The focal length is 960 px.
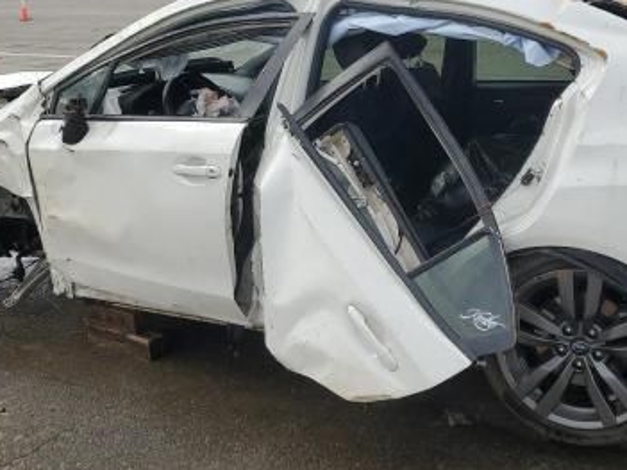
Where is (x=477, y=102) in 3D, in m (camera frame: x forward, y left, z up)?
(4.57, -0.79, 0.64)

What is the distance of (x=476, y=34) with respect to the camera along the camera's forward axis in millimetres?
3562

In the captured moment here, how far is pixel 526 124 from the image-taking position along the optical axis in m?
4.46

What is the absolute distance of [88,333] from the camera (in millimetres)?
4889

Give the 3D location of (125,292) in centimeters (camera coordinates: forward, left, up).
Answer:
(435, 83, -26)

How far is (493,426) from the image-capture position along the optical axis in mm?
3756

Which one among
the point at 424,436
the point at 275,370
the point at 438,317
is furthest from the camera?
the point at 275,370

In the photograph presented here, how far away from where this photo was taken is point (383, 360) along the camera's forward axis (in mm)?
3140

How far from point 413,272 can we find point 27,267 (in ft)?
11.9

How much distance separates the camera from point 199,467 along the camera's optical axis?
11.9 feet

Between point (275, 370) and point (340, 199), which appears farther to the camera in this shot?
point (275, 370)

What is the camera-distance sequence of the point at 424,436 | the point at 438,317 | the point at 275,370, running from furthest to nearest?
1. the point at 275,370
2. the point at 424,436
3. the point at 438,317

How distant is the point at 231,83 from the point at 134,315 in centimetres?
118

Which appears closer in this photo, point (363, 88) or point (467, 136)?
point (363, 88)

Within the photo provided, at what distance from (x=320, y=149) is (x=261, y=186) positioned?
26cm

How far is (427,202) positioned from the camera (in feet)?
12.8

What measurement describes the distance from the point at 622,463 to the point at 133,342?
2.37 m

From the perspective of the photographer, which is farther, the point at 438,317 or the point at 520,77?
the point at 520,77

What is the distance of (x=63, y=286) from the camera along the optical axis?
4.64 meters

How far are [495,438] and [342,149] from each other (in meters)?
1.27

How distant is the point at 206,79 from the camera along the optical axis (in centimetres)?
449

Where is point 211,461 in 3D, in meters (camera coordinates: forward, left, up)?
(3.66, 0.38, -0.86)

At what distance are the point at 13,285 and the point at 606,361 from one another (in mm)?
3786
